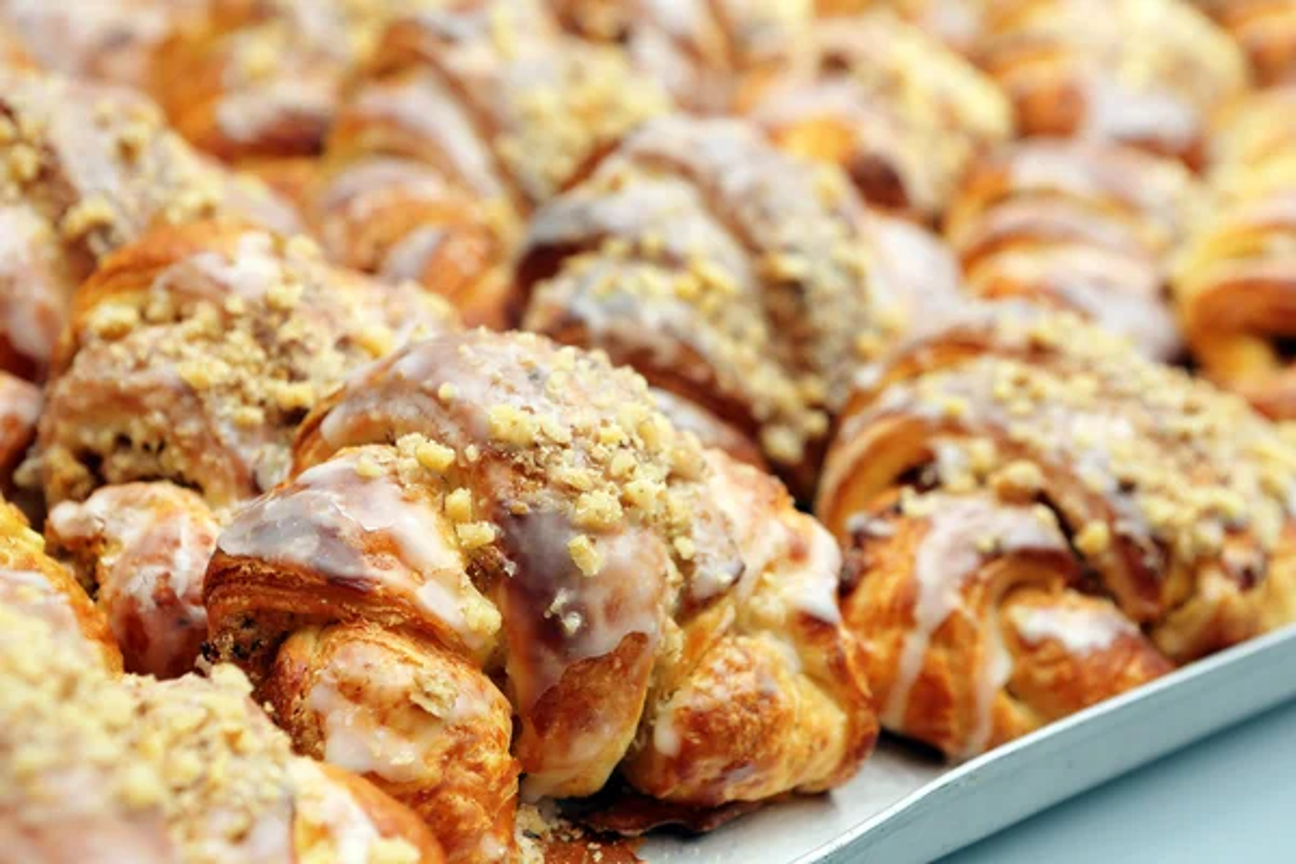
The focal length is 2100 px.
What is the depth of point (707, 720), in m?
0.417
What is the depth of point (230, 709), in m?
0.365
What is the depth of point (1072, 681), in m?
0.464
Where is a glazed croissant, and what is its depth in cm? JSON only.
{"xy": [193, 409], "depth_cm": 43.8}
